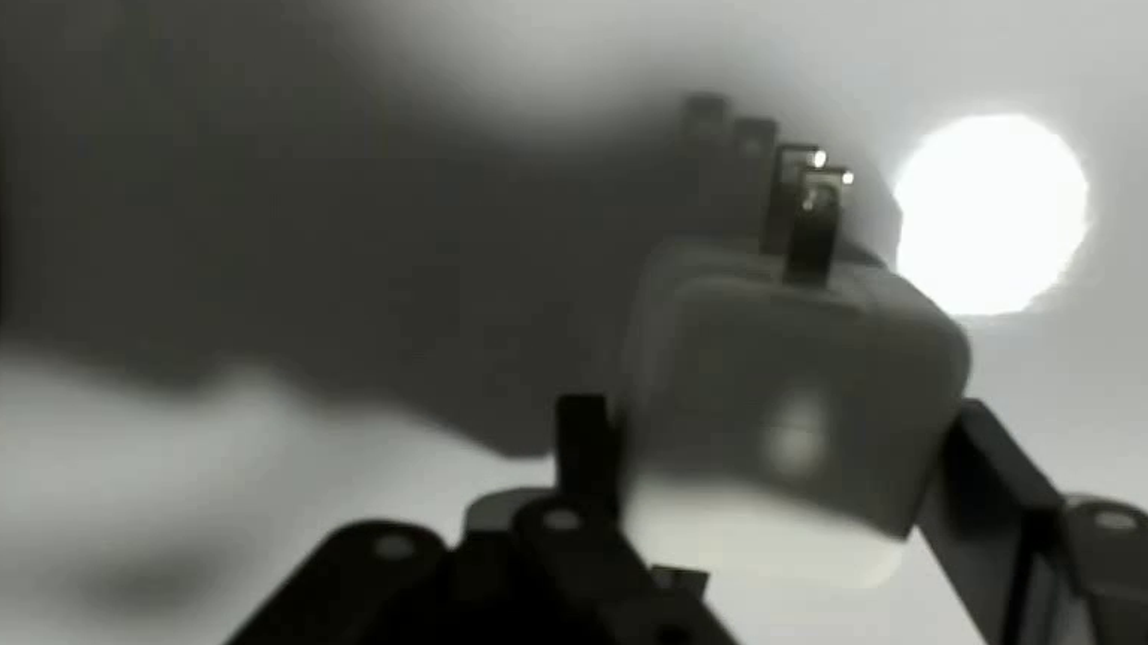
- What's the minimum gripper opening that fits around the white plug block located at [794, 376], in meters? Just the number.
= 0.045
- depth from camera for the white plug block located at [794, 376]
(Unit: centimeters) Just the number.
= 14.9
